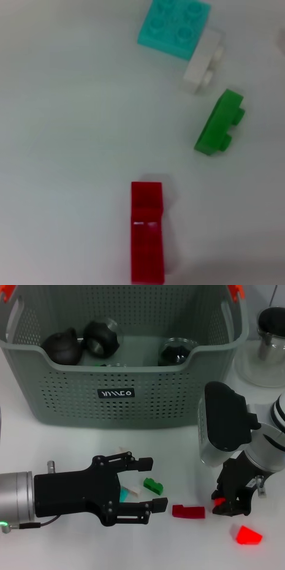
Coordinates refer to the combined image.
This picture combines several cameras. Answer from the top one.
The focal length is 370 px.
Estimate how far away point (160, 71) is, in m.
0.212
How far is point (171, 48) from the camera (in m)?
0.208
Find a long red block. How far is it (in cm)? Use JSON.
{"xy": [146, 233], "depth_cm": 18.2}
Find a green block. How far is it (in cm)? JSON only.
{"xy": [220, 122], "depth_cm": 19.0}
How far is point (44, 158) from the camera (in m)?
0.204
